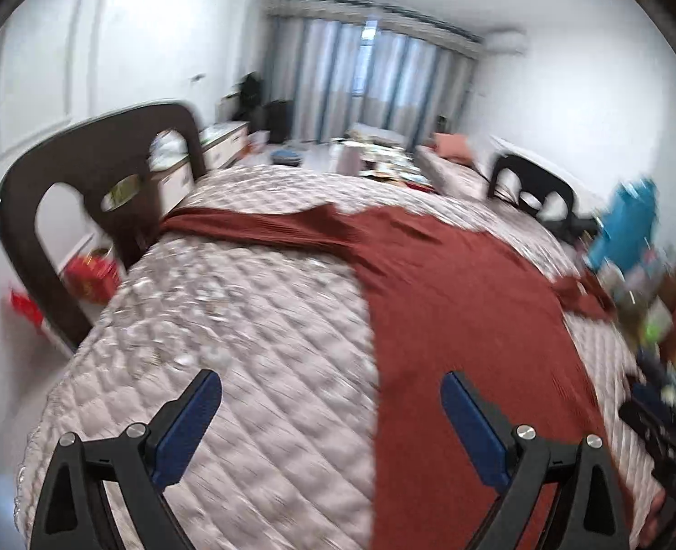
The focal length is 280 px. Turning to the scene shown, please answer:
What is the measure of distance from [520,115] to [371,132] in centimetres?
187.5

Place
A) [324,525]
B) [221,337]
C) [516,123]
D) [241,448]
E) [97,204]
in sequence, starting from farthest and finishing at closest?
[516,123] > [97,204] > [221,337] > [241,448] > [324,525]

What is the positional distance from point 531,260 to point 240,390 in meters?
0.554

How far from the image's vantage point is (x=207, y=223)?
32.7 centimetres

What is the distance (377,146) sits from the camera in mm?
2069

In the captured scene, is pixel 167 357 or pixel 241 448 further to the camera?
pixel 167 357

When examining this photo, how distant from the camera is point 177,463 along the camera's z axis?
6.0 cm

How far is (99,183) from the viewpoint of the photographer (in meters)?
0.240

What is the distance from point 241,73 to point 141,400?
3.833 meters

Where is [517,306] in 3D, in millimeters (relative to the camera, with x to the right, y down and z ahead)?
(242, 39, 321)

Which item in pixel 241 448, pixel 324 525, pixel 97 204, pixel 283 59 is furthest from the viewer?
pixel 283 59

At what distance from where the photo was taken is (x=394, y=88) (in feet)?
10.889

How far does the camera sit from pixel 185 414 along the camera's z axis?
7.1 cm

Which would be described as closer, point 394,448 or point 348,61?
point 394,448

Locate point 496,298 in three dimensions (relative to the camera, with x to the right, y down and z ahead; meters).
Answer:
(0.208, 0.028, 0.326)

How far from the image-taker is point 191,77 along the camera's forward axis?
169.5 cm

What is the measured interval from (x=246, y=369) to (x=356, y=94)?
4.148 meters

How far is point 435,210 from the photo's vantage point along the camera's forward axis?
20.73 inches

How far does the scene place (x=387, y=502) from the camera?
0.425 ft

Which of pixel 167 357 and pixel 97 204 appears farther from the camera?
pixel 97 204

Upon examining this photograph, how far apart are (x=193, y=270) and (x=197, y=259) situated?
0.020 m

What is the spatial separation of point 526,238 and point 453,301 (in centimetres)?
42.3

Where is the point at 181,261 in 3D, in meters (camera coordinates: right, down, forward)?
(-0.173, -0.017, 0.277)
